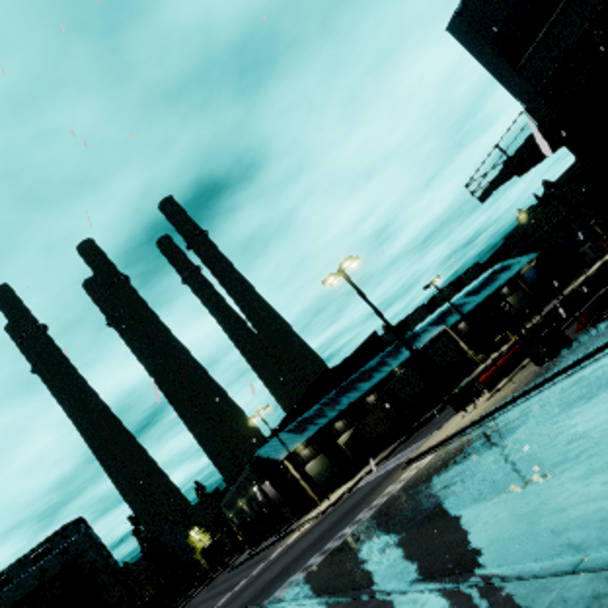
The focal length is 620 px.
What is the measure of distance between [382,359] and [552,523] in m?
59.0

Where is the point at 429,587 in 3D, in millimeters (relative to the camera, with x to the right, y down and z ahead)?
(2165, 4914, 10401)

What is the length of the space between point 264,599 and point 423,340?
4307 cm

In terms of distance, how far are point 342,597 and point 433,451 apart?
53.7 ft

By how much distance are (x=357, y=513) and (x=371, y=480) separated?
39.7 ft

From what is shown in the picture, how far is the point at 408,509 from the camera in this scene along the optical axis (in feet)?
68.9

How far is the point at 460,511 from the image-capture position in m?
15.2

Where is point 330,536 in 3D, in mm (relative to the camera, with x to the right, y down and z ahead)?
(1337, 11948, 30802)

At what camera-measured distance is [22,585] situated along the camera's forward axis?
12.2 feet

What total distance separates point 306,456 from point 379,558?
154ft

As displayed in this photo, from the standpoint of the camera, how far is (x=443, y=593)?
31.8ft

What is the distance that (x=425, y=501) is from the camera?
1989cm

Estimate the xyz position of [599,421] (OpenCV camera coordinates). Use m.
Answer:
(6.26, 2.57, 13.31)

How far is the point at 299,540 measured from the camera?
4264cm

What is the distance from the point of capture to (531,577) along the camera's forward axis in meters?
7.77

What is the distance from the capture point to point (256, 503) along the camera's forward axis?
233ft

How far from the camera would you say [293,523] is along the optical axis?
2423 inches

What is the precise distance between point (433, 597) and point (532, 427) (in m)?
9.27
